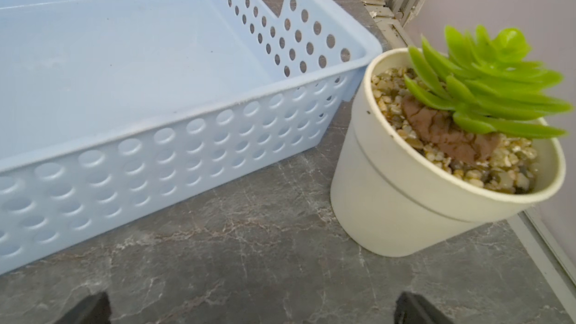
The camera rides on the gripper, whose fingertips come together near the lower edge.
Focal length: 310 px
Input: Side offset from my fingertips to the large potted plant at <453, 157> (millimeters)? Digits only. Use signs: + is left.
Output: -94
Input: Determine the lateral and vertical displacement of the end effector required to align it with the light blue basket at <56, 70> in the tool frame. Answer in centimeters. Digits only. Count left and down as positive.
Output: (15.4, -2.5)
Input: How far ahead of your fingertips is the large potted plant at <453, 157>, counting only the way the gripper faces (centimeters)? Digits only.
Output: 6.5
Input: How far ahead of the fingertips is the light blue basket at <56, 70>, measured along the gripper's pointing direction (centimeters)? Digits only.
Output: 17.7
